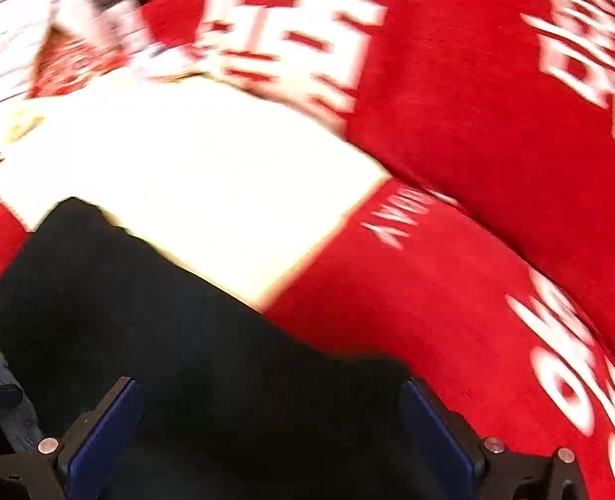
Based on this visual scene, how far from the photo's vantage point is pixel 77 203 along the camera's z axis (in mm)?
230

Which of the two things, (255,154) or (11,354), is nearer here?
(11,354)

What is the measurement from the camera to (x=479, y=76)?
268 mm

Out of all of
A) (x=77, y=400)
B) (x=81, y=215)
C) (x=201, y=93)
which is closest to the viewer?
(x=77, y=400)

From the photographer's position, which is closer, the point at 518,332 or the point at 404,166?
the point at 518,332

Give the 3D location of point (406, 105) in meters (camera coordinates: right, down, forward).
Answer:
(0.129, -0.187, 0.347)

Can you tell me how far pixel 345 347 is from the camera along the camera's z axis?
19.9 cm

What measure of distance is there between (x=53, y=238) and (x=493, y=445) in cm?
31.4

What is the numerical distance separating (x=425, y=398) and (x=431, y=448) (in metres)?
0.02

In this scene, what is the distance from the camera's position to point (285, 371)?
0.529 ft

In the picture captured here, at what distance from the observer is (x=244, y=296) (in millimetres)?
217

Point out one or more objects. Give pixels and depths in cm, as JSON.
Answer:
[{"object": "pants", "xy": [189, 342], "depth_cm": 16.5}]

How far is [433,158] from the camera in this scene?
0.35 metres

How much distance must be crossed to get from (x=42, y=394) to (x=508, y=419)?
332 mm

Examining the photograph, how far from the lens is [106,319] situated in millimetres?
164

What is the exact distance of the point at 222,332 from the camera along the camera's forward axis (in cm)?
17.3

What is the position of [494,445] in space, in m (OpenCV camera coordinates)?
(0.056, 0.052, 0.062)

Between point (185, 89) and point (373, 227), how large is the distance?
0.39 meters
